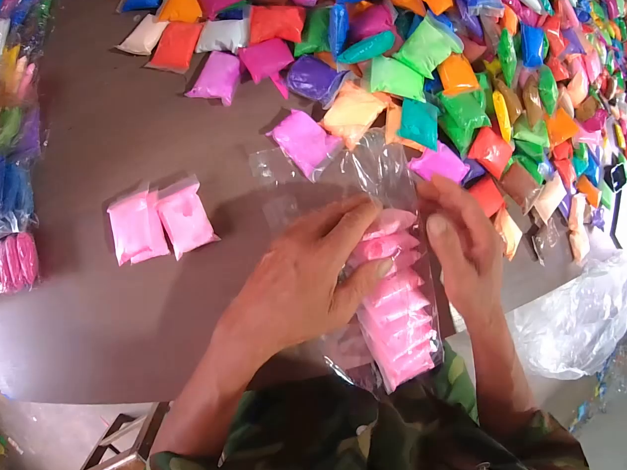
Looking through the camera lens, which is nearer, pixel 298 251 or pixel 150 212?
pixel 298 251

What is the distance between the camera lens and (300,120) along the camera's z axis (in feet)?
0.967

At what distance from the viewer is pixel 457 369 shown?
407 mm

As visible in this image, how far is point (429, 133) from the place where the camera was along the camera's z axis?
29.3 centimetres

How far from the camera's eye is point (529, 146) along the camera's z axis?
318 millimetres

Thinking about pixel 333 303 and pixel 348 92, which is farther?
pixel 348 92

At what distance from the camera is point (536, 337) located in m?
0.446

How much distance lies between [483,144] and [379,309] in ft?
0.756

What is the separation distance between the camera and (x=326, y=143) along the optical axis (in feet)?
1.002

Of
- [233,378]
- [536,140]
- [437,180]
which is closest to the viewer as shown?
[233,378]

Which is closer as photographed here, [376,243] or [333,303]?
[333,303]

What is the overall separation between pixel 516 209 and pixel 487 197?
83 millimetres

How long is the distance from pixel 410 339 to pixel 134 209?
0.315 meters

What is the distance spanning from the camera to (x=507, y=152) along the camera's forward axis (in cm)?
31.0

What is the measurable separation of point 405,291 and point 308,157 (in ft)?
0.555

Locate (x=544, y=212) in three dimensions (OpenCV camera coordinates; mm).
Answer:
(336, -36, 350)

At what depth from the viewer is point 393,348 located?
0.984ft

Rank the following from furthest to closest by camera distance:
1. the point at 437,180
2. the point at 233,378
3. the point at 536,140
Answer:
the point at 536,140
the point at 437,180
the point at 233,378

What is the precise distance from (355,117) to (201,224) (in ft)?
0.632

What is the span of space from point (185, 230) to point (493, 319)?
31.9cm

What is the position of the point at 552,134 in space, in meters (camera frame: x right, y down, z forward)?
(0.339, -0.149, 0.318)

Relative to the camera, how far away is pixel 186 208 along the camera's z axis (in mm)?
282

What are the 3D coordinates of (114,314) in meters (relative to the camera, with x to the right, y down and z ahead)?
(-0.231, 0.089, 0.290)
